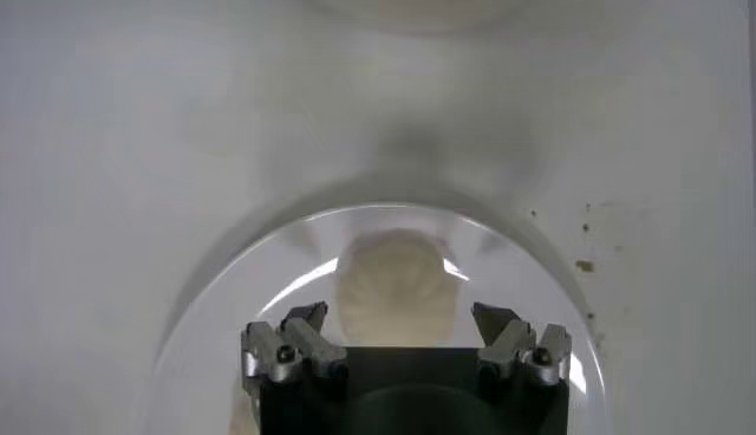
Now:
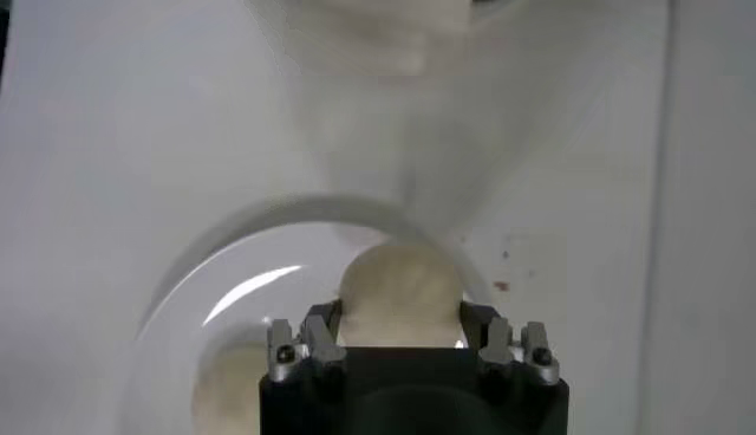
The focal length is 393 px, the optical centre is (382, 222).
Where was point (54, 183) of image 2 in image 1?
[42, 185]
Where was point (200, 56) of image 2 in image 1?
[203, 21]
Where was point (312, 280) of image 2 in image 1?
[359, 276]
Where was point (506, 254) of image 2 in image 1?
[586, 227]
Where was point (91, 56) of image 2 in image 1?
[75, 31]
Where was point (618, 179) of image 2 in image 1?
[708, 127]
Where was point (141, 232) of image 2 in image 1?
[149, 235]
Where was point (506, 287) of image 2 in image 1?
[589, 267]
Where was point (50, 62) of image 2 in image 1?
[26, 41]
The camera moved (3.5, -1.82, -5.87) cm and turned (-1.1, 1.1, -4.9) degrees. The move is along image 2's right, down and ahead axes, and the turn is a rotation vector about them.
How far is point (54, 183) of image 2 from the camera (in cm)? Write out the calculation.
Match in image 1: (42, 185)
Lens distortion: small
With the camera's turn undone = (42, 185) rotated by (1.1, -1.1, 4.9) degrees = (32, 147)
Parallax in y = 147 − 183 = -36 px
Pixels from centre = 147 − 222 = -75 px
Depth = (focal length × move down − pixels from centre × move ahead) ÷ parallax = (393 × (-1.82) − (-75) × (-5.87)) ÷ (-36) = (-715.26 − 440.25) ÷ (-36) = -1155.51 ÷ (-36) = 32.1 cm
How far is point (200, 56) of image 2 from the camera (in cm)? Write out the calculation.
Match in image 1: (203, 21)
Lens distortion: small
With the camera's turn undone = (203, 21) rotated by (1.1, -1.1, 4.9) degrees = (210, -6)
Parallax in y = -6 − 56 = -62 px
Pixels from centre = -6 − 222 = -228 px
Depth = (focal length × move down − pixels from centre × move ahead) ÷ parallax = (393 × (-1.82) − (-228) × (-5.87)) ÷ (-62) = (-715.26 − 1338.36) ÷ (-62) = -2053.62 ÷ (-62) = 33.1 cm
